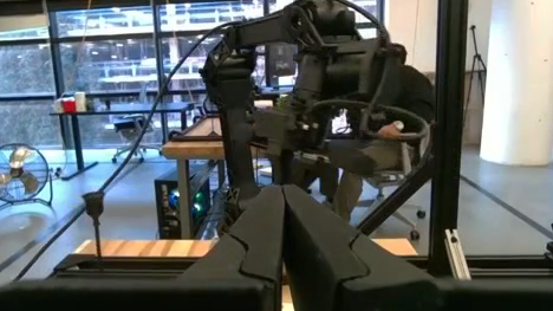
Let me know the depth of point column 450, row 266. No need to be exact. Approximately 0.8 m.
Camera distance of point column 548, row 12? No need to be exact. Approximately 3.6 m.
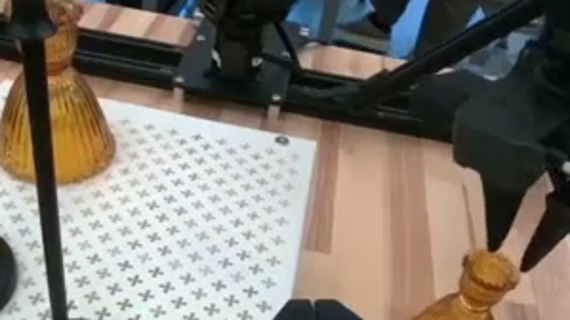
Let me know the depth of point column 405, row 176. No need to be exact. Approximately 0.7 m.
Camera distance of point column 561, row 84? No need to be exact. Approximately 0.3 m.
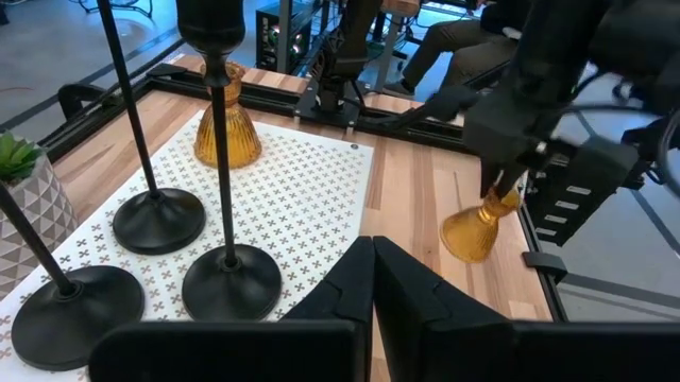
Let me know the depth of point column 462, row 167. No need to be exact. Approximately 0.8 m.
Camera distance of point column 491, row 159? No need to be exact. Approximately 0.3 m.
